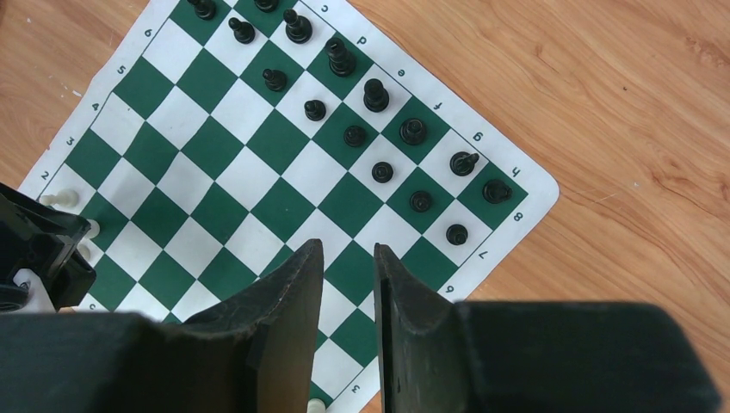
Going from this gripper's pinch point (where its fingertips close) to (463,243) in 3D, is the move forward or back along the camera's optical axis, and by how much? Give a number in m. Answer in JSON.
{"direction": "forward", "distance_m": 0.121}

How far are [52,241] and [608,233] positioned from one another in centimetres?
34.4

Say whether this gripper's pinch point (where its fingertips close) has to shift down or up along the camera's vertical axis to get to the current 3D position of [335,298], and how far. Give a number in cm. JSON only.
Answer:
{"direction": "down", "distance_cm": 5.6}

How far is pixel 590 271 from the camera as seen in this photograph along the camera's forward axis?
0.27 metres

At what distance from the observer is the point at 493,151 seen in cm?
26.9

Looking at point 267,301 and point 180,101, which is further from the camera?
point 180,101

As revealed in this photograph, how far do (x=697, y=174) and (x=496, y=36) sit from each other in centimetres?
17.2

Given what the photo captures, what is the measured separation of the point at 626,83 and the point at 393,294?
0.27m

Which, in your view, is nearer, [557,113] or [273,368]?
[273,368]

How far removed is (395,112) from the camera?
0.27m

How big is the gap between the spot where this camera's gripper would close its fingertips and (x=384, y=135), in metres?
0.15

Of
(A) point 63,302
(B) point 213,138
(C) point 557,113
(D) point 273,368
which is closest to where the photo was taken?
(D) point 273,368

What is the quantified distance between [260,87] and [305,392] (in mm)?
234

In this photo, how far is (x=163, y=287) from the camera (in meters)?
0.30

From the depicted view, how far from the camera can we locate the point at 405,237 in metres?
0.28

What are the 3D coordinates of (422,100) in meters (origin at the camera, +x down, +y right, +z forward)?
(-0.077, 0.045, 0.271)

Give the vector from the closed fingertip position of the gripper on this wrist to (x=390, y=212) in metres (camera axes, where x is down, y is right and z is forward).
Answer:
(-0.012, 0.028, 0.130)

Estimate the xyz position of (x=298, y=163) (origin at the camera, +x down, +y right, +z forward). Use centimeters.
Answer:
(-3.2, -4.8, 28.4)

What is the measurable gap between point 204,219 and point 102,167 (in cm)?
9.7

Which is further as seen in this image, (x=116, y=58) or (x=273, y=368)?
(x=116, y=58)

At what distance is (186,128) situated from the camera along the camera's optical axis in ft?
0.95

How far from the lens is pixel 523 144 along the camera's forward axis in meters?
0.27

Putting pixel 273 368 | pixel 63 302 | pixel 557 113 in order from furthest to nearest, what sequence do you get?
pixel 557 113, pixel 63 302, pixel 273 368

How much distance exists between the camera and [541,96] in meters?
0.26

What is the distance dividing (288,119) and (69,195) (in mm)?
194

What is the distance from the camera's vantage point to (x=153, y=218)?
29.9cm

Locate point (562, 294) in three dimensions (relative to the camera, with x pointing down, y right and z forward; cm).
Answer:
(6.7, 15.0, 27.3)
